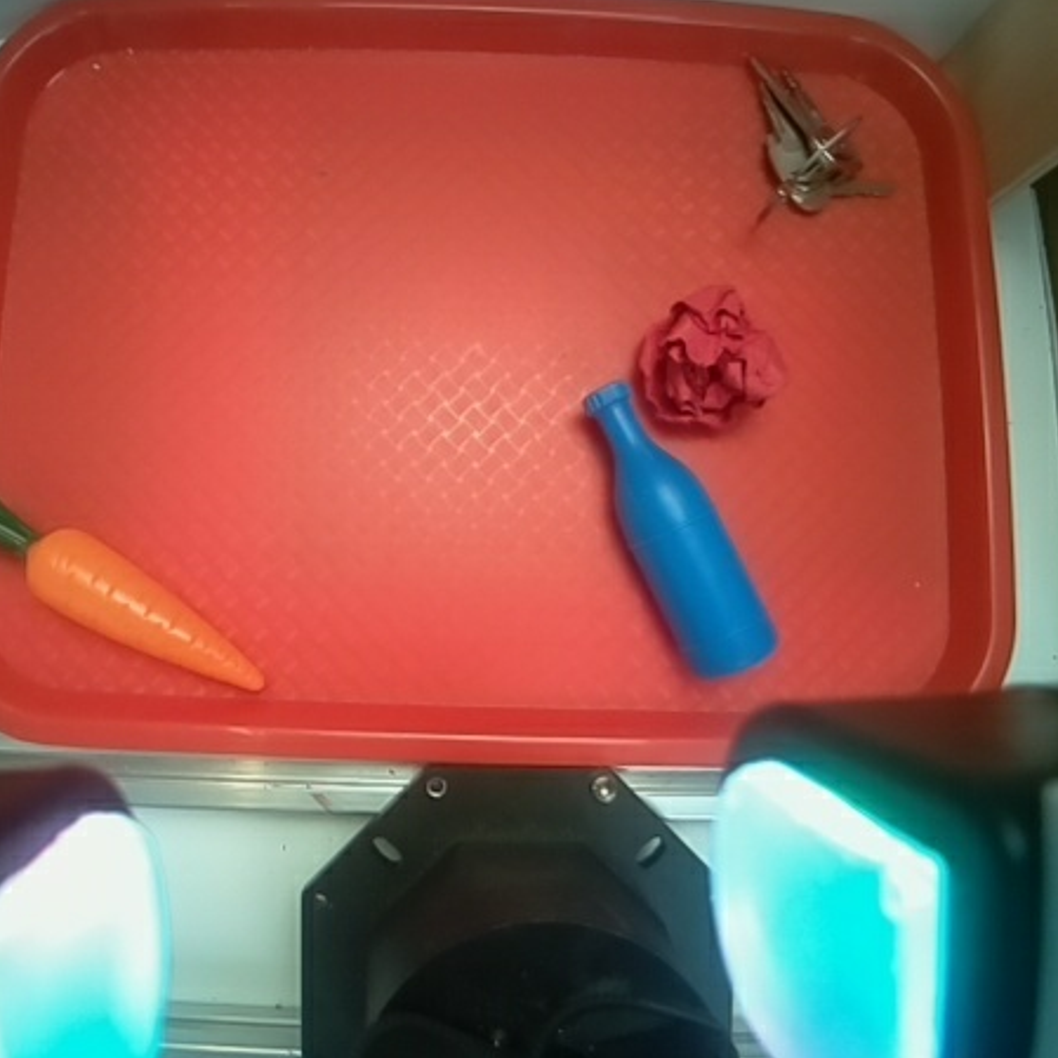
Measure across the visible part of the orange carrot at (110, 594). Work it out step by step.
Physical size ≈ 2.9 cm
Opposite edges: (89, 628), (132, 563)
Size in the image = √((132 - 89)² + (628 - 563)²) = 78 px
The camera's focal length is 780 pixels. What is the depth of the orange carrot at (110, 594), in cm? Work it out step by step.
Depth = focal length · physical size / size in the image = 780 · 2.9 / 78 = 29.0 cm
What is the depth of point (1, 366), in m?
0.307
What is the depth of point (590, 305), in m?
0.310
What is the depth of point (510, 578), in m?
0.301
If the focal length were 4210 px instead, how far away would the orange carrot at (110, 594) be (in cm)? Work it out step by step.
Depth = focal length · physical size / size in the image = 4210 · 2.9 / 78 = 156.5 cm
